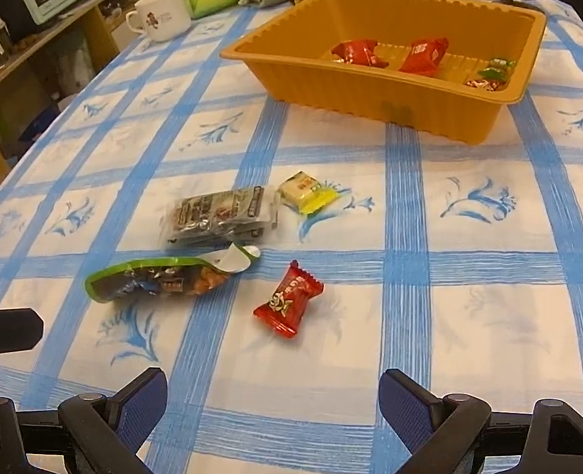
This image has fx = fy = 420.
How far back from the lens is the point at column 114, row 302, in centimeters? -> 28.4 cm.
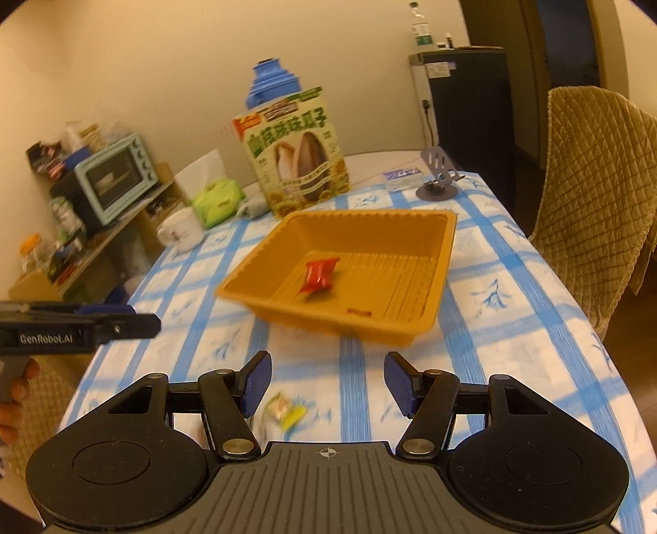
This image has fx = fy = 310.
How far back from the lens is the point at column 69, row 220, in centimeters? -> 91.4 cm.
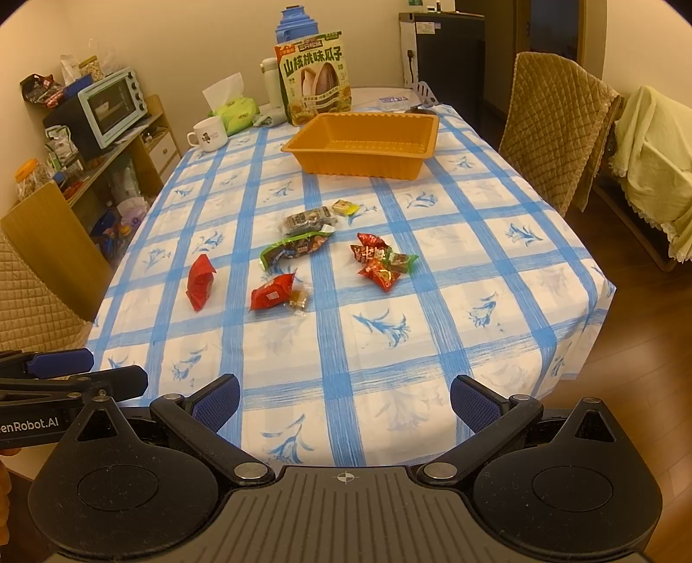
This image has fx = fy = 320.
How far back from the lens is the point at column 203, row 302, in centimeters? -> 40.7 cm.
